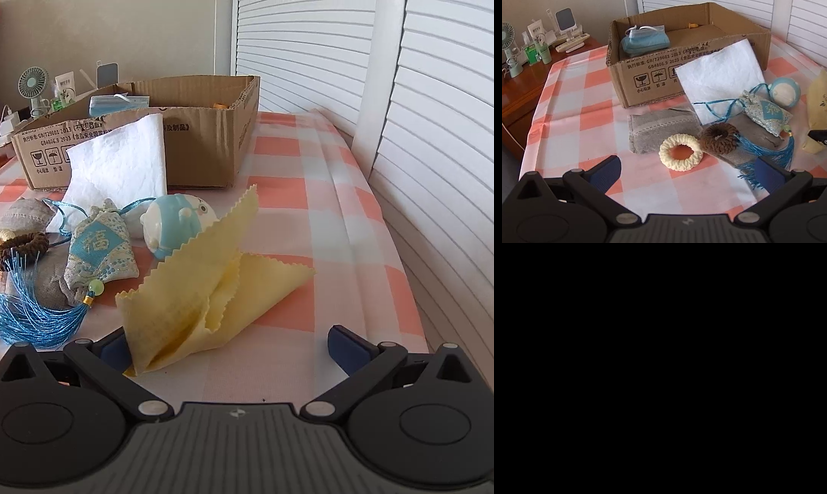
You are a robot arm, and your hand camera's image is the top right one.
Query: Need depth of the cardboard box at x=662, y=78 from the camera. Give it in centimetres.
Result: 28.4 centimetres
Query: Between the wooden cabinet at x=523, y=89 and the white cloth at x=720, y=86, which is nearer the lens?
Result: the white cloth
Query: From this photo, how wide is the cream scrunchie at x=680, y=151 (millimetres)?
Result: 45 millimetres
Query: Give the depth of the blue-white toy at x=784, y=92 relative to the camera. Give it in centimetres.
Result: 25.0 centimetres
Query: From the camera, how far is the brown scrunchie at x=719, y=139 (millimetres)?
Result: 209 millimetres
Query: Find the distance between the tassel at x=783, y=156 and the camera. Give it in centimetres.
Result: 20.5 centimetres
